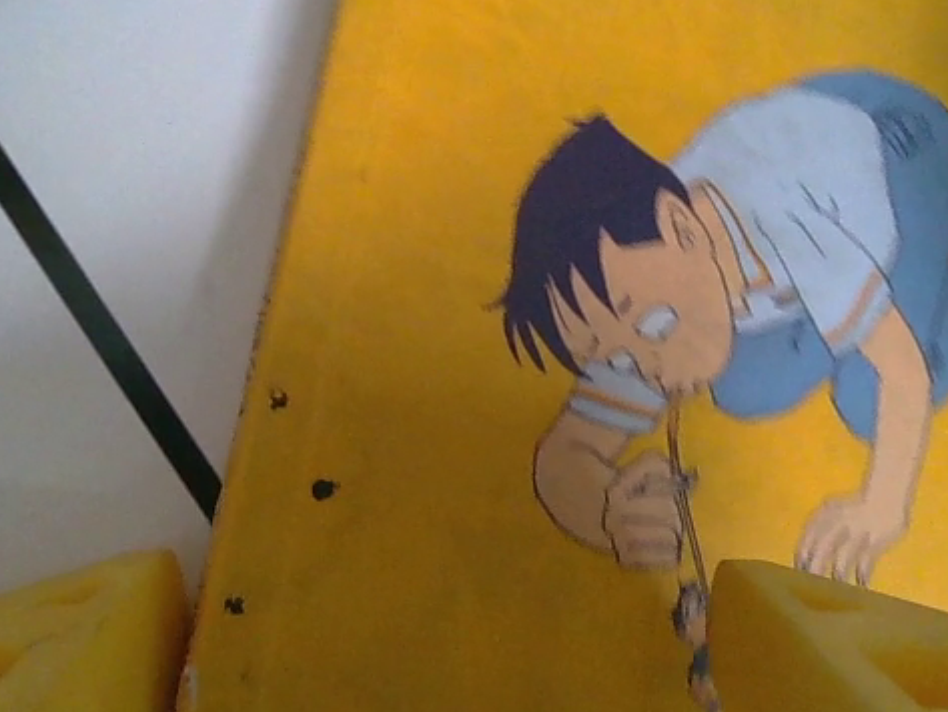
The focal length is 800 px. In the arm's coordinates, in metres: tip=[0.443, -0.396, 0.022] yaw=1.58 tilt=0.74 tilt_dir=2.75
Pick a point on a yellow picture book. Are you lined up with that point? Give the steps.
Yellow picture book: at (674, 269)
Spot straight below the gripper: (445, 598)
Gap right in the picture ≈ 0.029 m
Gap up in the picture ≈ 0.041 m
Picture right, in the arm's axes = (cos(yaw), sin(yaw)) = (cos(1.58), sin(1.58)) = (-0.009, 1.000)
Picture up, in the arm's axes = (-sin(yaw), cos(yaw)) = (-1.000, -0.009)
Move = gap right * picture right + gap up * picture up = 0.029 * (-0.009, 1.000) + 0.041 * (-1.000, -0.009) = (-0.041, 0.029) m
Goal = tip + move = (0.443, -0.396) + (-0.041, 0.029) = (0.402, -0.367) m
Distance to move = sqrt((-0.041)^2 + 0.029^2) = 0.050 m
Lined up (within 0.02 m)? 0.050 >= 0.02, so no
